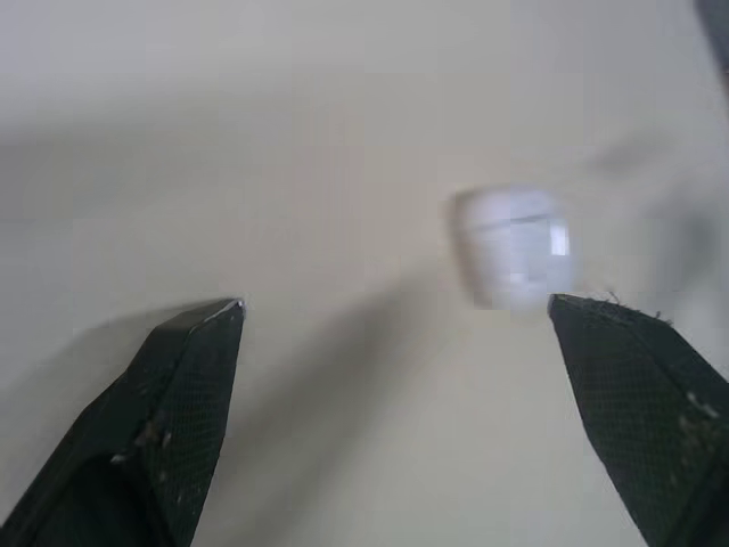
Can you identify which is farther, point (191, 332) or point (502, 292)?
point (502, 292)

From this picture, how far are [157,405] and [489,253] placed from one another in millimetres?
121

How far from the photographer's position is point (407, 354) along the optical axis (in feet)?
0.416

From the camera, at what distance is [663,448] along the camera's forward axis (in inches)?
2.52

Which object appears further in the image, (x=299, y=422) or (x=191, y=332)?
(x=299, y=422)

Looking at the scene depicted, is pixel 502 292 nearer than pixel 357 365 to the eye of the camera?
No

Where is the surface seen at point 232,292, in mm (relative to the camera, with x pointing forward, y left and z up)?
(101, 31, -4)

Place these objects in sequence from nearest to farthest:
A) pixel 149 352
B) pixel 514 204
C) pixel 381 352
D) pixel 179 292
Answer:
pixel 149 352
pixel 179 292
pixel 381 352
pixel 514 204

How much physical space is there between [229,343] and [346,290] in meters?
0.040

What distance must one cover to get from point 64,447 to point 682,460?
8.3 centimetres

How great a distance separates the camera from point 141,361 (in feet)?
0.217

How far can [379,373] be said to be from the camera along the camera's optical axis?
0.392ft

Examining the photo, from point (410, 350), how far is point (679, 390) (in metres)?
0.074

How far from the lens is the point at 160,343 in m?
0.070

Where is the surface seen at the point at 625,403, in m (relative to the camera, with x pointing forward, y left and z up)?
(0.072, -0.041, -0.021)

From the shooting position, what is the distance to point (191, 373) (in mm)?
70

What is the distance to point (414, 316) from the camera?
0.133 meters

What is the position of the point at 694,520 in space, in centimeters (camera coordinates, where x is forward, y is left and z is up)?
(5.9, -4.3, -3.3)

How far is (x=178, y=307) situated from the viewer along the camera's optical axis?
0.305 ft

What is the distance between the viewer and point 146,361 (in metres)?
0.066

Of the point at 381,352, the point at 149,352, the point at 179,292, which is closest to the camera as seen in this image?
the point at 149,352

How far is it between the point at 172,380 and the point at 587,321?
0.074m
